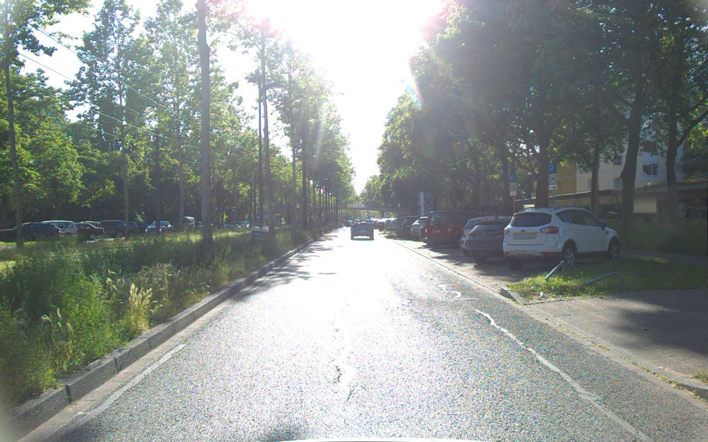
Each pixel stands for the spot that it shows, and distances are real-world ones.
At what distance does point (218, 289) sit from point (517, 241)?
334 inches

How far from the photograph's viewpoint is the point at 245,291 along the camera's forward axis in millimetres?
12649

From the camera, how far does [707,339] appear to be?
23.9 feet

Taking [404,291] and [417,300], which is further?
[404,291]

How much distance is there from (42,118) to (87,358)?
56.2 m

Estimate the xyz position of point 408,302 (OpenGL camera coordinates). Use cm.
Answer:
(89, -149, -1085)

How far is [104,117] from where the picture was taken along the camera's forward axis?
122ft

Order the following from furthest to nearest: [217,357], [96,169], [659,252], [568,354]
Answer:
1. [96,169]
2. [659,252]
3. [568,354]
4. [217,357]

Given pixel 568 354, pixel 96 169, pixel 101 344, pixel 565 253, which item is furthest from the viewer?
pixel 96 169

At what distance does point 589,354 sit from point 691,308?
10.6ft

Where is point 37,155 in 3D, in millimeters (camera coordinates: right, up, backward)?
(-27844, 5121, -51337)

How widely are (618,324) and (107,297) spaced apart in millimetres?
7032

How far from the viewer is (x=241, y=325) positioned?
859 cm

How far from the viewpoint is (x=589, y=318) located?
9236 millimetres

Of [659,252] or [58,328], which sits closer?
[58,328]

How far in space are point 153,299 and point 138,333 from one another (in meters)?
1.67

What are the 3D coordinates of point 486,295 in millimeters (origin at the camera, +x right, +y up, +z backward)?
(2579, -1518, -12151)

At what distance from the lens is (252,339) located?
760 cm

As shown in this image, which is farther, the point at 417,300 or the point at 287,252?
the point at 287,252

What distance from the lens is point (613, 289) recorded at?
1126 centimetres

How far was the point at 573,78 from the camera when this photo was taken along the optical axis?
64.2 ft

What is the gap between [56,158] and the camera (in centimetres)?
5166

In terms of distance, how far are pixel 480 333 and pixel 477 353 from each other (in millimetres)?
1310
